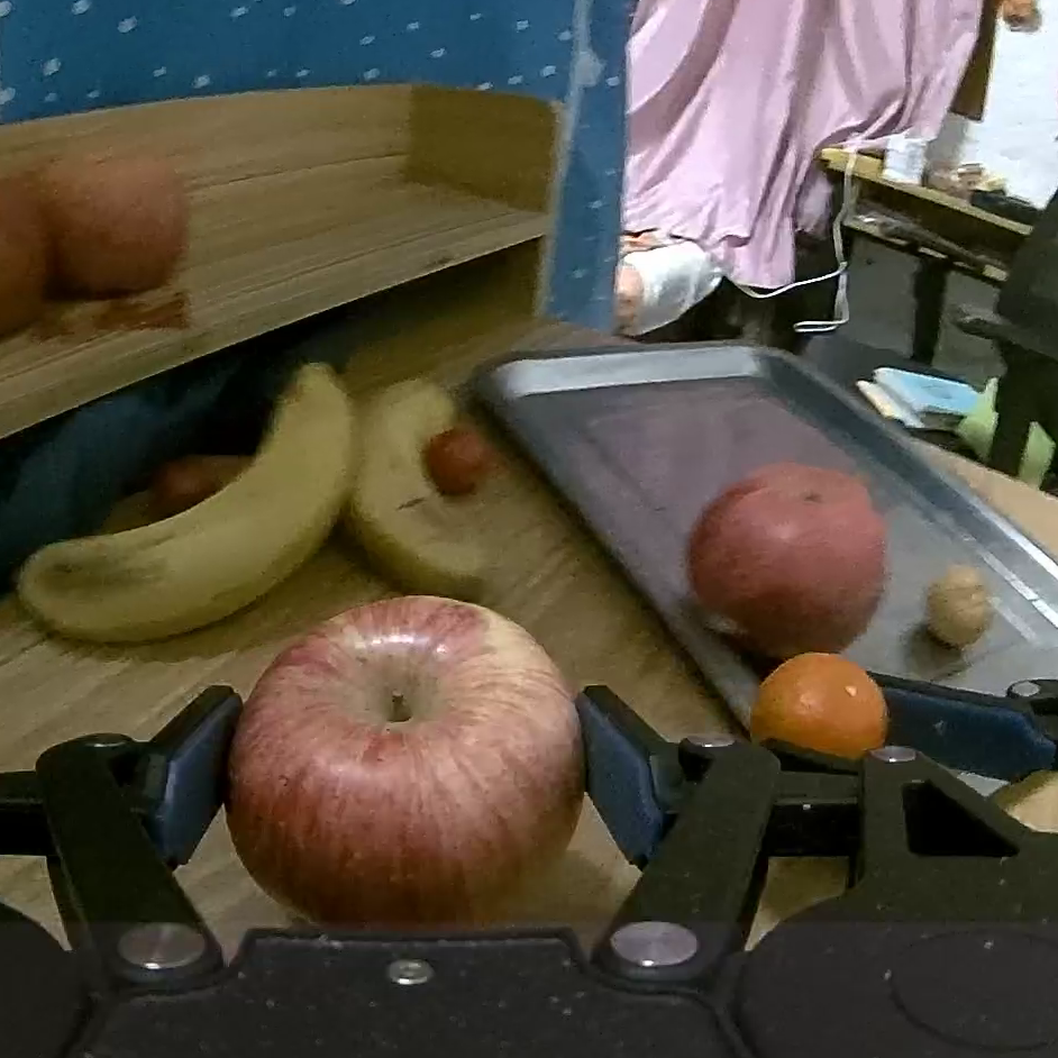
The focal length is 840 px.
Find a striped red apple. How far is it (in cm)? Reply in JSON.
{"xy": [406, 759], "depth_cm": 11.6}
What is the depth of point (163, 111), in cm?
35.5
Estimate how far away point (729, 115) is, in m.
1.98
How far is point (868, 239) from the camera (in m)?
1.84
